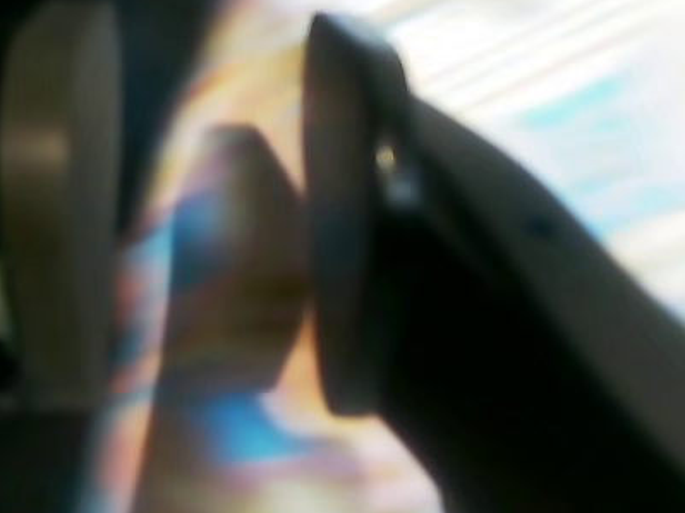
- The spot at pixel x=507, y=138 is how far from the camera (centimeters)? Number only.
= 16.6
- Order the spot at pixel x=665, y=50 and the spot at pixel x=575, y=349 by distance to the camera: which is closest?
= spot at pixel x=575, y=349
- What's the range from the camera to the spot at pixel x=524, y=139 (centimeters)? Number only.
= 16.6
